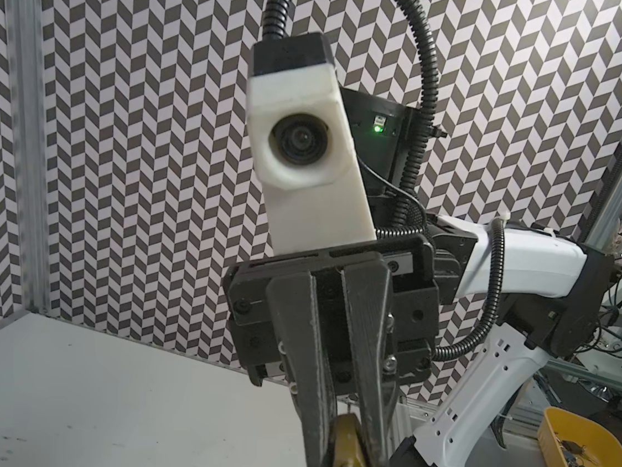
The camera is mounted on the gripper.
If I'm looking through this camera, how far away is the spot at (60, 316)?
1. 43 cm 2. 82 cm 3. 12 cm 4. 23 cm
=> 2
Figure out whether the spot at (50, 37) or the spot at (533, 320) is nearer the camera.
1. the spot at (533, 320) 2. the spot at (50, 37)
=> 1
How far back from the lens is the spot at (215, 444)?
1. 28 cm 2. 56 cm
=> 2
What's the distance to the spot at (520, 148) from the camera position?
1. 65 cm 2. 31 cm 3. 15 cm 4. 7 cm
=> 1
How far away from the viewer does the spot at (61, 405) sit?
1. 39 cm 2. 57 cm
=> 2
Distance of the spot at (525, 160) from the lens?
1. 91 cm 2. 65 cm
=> 2
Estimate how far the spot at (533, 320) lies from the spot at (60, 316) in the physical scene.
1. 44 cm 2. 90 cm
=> 2
